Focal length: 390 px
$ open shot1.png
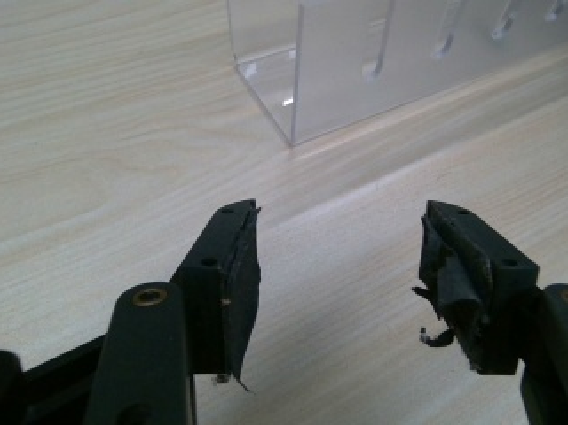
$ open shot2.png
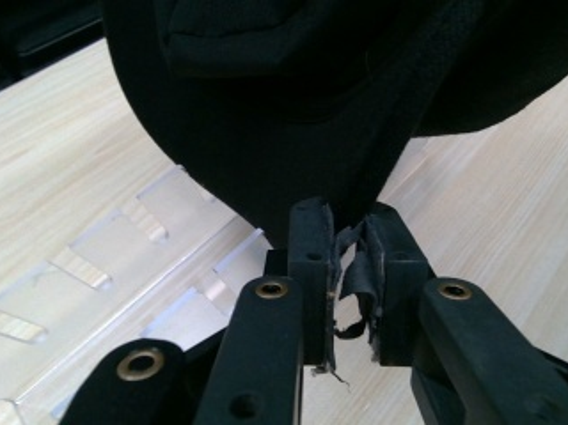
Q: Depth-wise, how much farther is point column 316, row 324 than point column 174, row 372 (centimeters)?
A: approx. 2.3 centimeters
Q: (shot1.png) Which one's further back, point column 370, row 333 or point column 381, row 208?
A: point column 381, row 208
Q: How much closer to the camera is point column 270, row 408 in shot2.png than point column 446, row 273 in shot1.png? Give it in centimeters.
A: 3.7 centimeters
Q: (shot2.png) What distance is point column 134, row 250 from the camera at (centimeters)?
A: approx. 22.2 centimeters
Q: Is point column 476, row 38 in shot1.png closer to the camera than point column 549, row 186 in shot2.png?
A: yes
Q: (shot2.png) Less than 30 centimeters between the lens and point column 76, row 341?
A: yes
